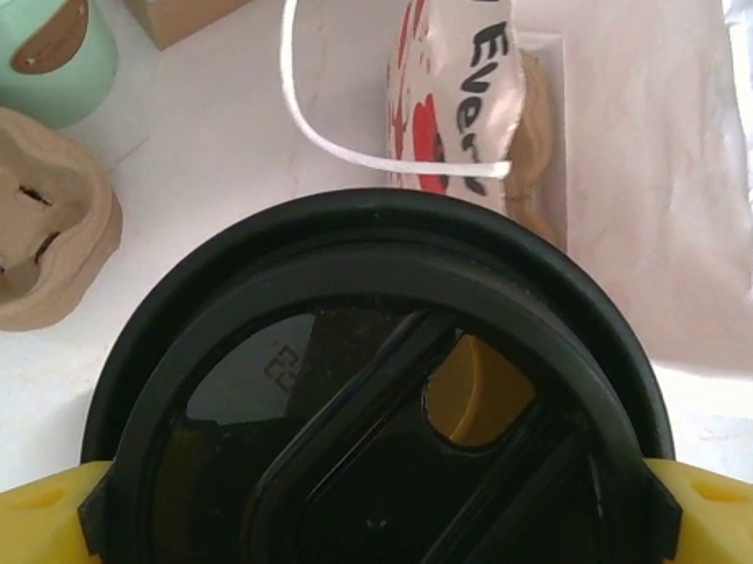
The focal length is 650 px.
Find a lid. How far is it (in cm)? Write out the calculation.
Pixel: (376, 417)
Opposite edges: (89, 421), (665, 419)
Size in the image = √((665 - 89)² + (421 - 419)²) = 576 px
Real size ≈ 8.3 cm
Depth = focal length × real size / size in the image = 650 × 8.3 / 576 = 9.4 cm
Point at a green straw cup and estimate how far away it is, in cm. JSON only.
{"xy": [18, 35], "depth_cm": 33.6}
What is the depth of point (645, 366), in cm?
9.3
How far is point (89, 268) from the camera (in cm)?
35.8
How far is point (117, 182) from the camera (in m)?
0.436
